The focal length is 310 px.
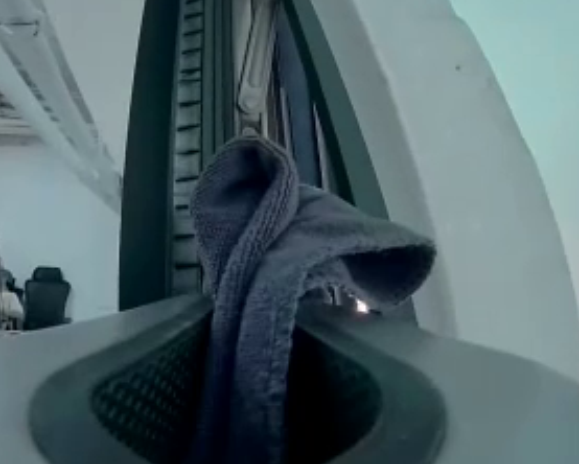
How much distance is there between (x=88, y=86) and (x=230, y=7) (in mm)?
817

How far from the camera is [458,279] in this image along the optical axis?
0.174 meters

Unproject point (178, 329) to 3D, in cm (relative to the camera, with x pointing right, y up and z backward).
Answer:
(-3.1, -2.9, -9.0)

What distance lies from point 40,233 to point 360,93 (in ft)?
13.322

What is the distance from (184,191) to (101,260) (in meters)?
3.734

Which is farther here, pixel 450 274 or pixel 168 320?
pixel 450 274

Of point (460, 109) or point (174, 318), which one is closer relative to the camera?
point (174, 318)

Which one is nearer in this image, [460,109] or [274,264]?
[274,264]

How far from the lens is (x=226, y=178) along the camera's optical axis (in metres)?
0.108

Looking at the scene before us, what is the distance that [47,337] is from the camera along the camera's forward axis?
2.73 inches

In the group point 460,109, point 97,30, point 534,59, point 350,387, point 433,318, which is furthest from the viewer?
point 97,30

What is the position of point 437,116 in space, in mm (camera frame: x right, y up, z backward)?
(85, 61, -163)

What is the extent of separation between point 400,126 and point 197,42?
0.435ft

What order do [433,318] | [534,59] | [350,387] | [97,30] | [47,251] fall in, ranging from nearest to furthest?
[350,387], [534,59], [433,318], [97,30], [47,251]

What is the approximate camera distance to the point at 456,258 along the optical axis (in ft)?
0.568

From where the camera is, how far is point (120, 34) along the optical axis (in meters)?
0.533

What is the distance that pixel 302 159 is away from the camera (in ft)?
0.664

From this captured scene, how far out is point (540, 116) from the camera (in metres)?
0.118

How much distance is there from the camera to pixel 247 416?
0.317 feet

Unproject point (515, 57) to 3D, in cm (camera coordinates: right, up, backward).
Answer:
(10.8, 7.3, -11.7)

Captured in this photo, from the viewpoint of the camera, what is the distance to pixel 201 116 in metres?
0.154

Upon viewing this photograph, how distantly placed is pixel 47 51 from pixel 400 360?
128.2 centimetres

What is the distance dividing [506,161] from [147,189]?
0.191m
